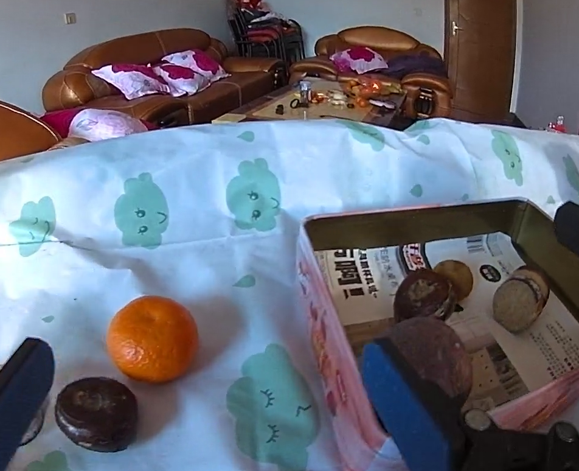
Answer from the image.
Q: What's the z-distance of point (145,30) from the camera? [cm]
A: 281.0cm, roughly.
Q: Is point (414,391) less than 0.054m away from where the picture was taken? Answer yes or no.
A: No
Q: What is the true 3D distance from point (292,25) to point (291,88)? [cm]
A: ~214.9cm
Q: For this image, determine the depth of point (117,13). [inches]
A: About 96.5in.
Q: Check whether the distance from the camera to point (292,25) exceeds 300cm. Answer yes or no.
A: Yes
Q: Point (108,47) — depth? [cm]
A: Somewhere near 225.6cm.
